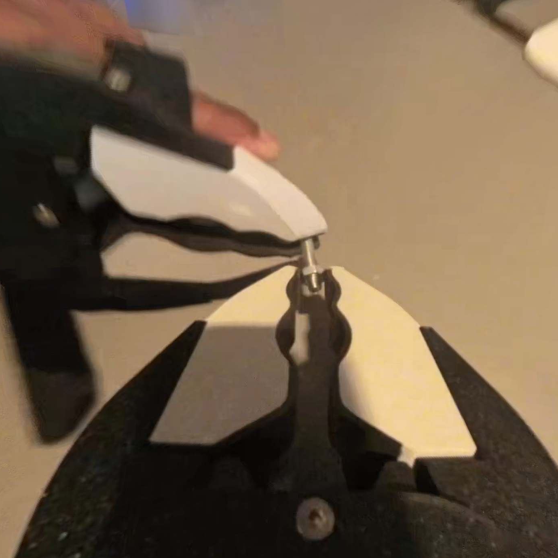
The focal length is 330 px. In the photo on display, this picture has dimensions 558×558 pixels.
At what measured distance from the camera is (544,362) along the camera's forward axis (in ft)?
0.500

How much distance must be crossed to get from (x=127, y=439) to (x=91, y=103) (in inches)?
3.37

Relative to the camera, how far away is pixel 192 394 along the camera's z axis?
7.3 centimetres

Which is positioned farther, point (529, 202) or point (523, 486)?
point (529, 202)

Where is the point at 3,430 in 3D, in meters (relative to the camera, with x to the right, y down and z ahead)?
(-0.139, 0.079, 0.181)

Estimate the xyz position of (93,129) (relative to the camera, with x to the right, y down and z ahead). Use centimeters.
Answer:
(-5.1, -4.2, 10.0)

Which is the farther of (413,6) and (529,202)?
(413,6)

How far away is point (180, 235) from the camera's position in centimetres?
13.7

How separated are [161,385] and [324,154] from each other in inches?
8.02

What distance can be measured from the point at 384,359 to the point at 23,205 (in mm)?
121

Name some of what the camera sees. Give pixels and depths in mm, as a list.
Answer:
- nut (310, 276): 141 mm

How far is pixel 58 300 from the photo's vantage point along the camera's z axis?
0.210 meters

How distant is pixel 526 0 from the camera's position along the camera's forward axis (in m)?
0.289

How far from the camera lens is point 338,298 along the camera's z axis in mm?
103

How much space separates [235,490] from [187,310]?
148 millimetres

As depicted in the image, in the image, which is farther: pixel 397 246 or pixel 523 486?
pixel 397 246

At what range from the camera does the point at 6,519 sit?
6.40 inches

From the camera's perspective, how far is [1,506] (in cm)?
16.6
